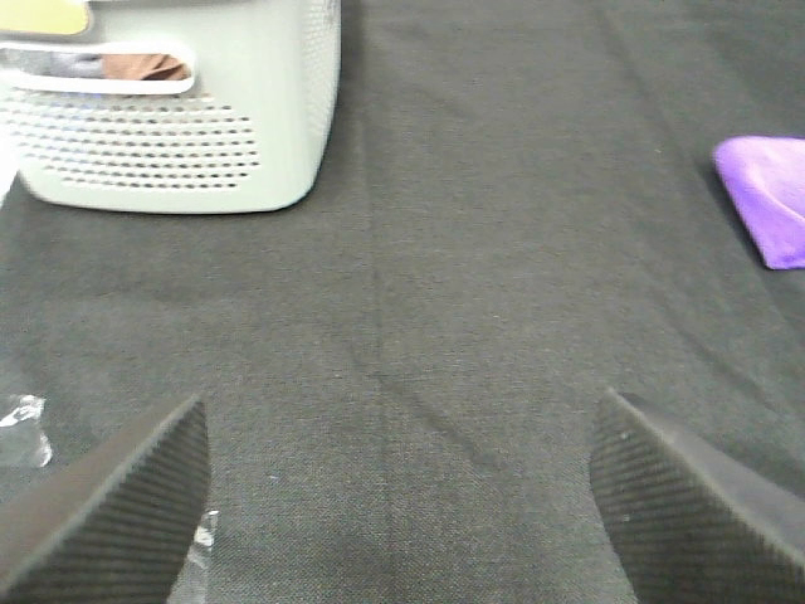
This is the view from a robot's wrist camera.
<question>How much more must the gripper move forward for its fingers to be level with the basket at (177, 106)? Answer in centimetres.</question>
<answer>~33.2 centimetres</answer>
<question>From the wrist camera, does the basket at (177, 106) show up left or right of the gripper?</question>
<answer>left</answer>
